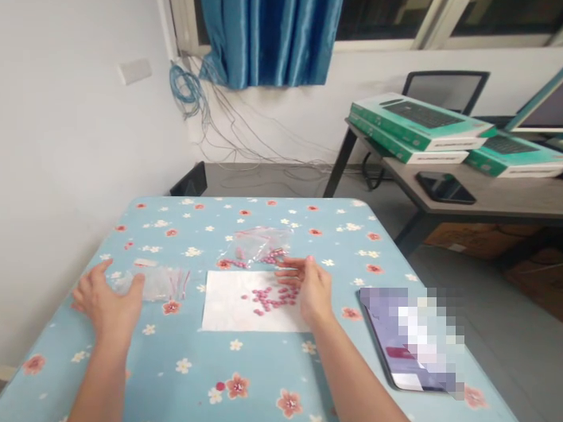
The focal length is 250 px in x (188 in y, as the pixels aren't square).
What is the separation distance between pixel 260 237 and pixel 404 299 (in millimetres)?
265

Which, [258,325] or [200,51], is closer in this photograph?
[258,325]

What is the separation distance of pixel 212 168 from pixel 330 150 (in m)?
0.995

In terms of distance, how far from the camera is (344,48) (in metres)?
1.730

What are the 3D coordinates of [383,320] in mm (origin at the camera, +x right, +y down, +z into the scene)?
(141, 212, 401)

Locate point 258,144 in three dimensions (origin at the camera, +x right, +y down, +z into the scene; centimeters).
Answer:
(-20.5, -74.1, 215.8)

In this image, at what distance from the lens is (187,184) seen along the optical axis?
134.7 centimetres

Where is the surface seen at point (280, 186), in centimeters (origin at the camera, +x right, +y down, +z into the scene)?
(-2.2, -25.2, 198.8)

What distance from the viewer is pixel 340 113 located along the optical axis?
200.5 centimetres

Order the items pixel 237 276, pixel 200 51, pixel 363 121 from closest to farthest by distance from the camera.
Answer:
pixel 237 276
pixel 363 121
pixel 200 51

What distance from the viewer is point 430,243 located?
1.591 meters

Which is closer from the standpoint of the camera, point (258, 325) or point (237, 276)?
point (258, 325)

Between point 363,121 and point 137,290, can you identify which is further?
point 363,121

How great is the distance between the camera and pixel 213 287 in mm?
417

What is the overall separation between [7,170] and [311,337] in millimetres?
838

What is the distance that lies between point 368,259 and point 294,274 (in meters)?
0.165

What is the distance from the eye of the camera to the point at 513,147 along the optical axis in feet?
2.669

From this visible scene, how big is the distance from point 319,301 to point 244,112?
196.9 centimetres

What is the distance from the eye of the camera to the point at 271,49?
1.521m

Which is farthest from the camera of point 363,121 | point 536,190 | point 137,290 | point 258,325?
point 363,121

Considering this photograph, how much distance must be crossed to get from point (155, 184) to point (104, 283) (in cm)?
111.5

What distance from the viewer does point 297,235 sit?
0.561m

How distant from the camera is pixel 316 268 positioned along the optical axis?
0.398 m
